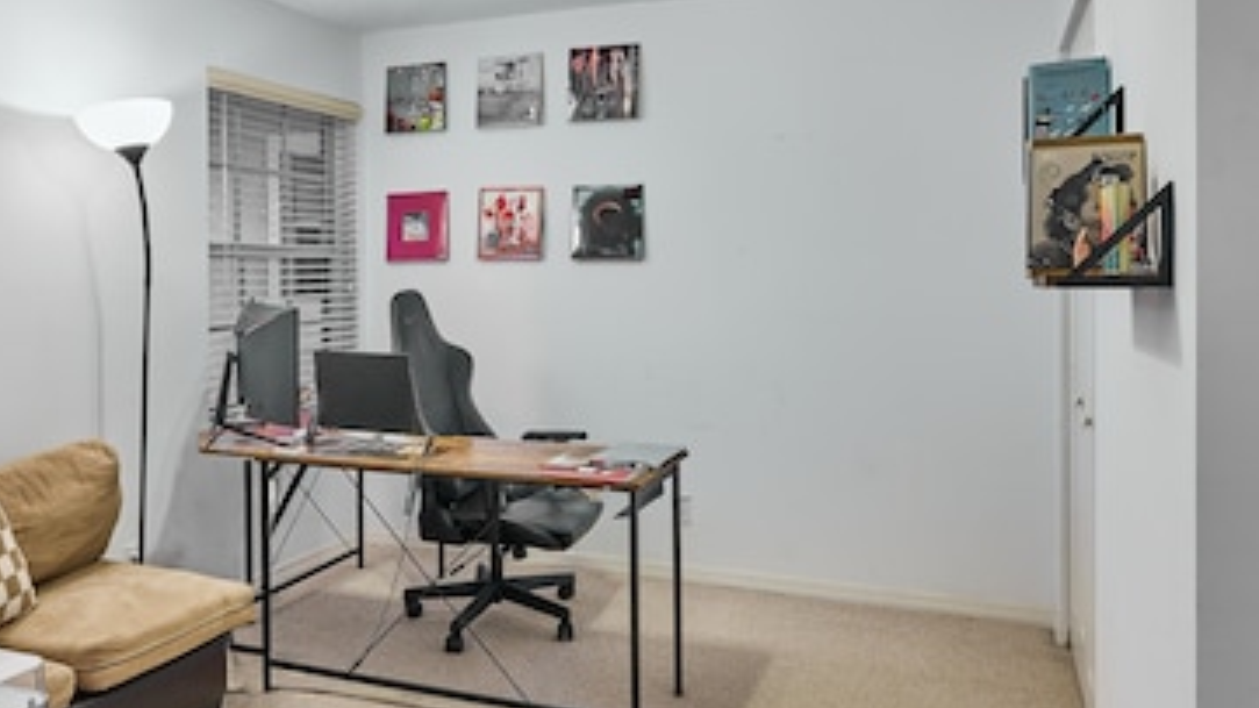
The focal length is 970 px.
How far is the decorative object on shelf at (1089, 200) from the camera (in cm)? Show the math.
Edge pixels: (1074, 135), (1074, 284)
Real span: about 23.3 cm
Span in the image = 284 - 135 = 149 px
Distance from the camera = focal length * real span / span in the image = 970 * 23.3 / 149 = 151.7 cm
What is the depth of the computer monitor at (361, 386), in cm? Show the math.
Edge pixels: (315, 391), (413, 391)
Real span: about 33.3 cm
Span in the image = 413 - 315 = 98 px
Distance from the camera = focal length * real span / span in the image = 970 * 33.3 / 98 = 329.6 cm
